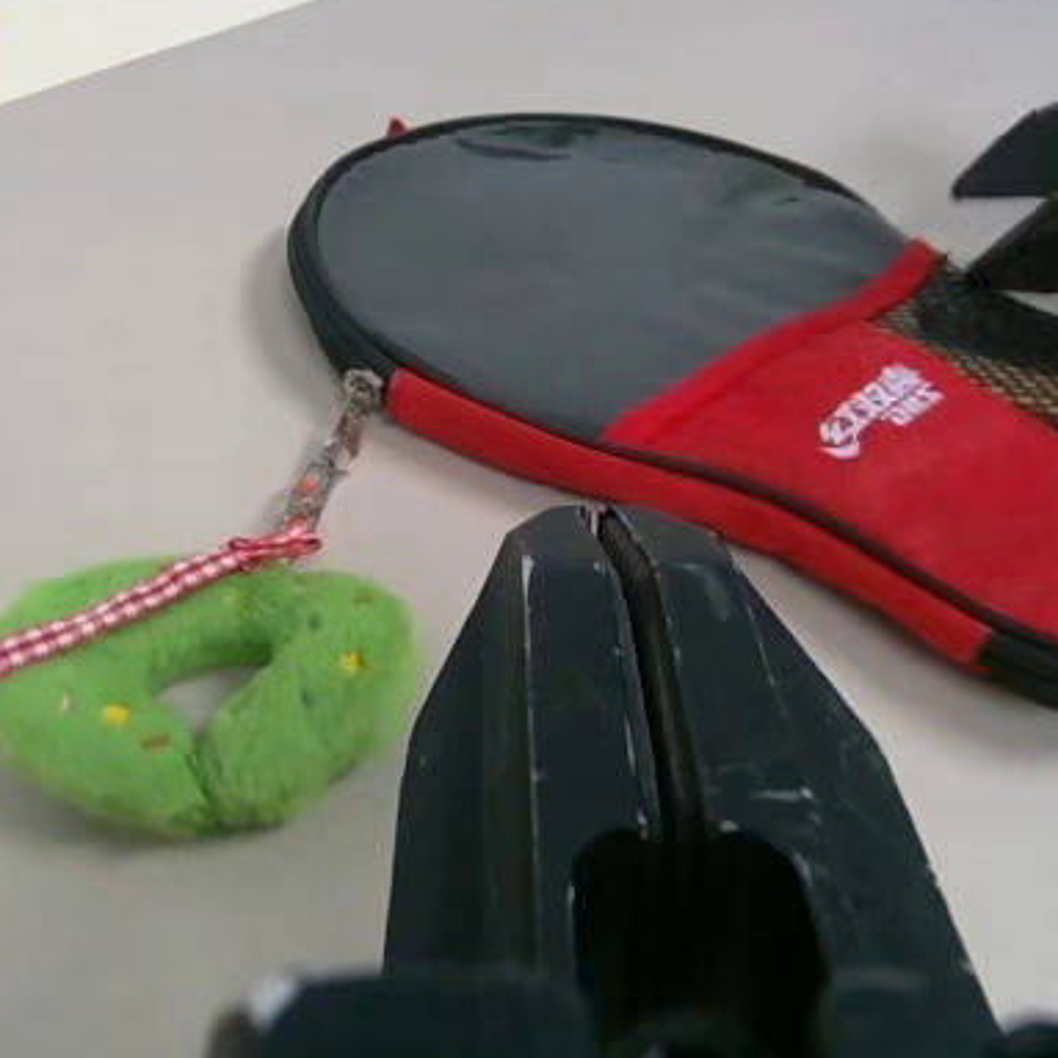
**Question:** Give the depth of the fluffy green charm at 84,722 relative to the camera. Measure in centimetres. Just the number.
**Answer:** 17.9

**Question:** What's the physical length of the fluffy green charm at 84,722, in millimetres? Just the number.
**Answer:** 65

